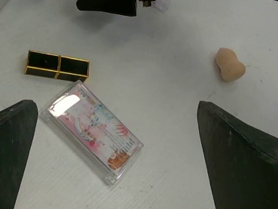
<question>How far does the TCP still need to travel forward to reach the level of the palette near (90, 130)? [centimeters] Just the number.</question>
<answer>8.6</answer>
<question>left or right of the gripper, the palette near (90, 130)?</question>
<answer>left</answer>
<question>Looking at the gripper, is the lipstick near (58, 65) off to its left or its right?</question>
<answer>left</answer>
